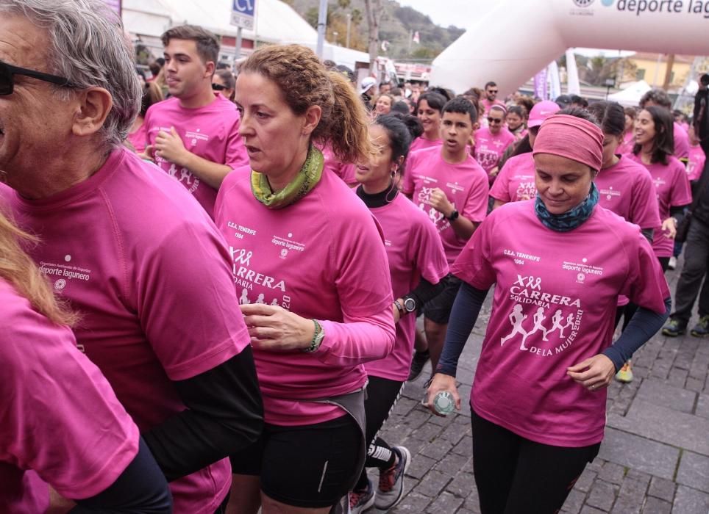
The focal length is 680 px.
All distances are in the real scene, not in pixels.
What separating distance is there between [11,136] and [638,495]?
3645 millimetres

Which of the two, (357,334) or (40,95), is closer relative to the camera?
(40,95)

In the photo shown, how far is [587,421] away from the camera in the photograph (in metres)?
2.45

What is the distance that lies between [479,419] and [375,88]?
11.1 metres

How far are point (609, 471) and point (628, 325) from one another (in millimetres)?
1706

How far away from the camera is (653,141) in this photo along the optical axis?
6.06m

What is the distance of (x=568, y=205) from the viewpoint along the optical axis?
247cm

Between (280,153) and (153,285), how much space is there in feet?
3.09

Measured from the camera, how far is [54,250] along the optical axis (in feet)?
4.25

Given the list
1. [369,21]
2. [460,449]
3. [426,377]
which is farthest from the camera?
[369,21]

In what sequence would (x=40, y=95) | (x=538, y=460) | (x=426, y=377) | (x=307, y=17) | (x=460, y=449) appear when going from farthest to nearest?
(x=307, y=17) > (x=426, y=377) > (x=460, y=449) > (x=538, y=460) > (x=40, y=95)

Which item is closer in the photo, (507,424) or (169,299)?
(169,299)

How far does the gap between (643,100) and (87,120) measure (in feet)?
26.7

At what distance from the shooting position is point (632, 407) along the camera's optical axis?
192 inches

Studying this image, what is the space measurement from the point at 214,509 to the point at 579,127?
69.6 inches

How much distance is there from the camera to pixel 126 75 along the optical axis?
1294 millimetres

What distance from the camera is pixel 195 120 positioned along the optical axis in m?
4.16

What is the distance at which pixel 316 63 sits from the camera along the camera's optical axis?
217 cm

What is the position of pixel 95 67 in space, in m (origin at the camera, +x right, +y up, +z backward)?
(-0.46, 0.34, -1.22)

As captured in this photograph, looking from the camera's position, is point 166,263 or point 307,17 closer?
point 166,263

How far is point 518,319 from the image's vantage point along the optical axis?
8.35 ft

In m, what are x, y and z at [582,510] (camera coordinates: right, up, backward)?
(1.18, -1.31, -3.52)

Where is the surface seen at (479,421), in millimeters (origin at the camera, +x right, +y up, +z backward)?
(482, -638, -2641)
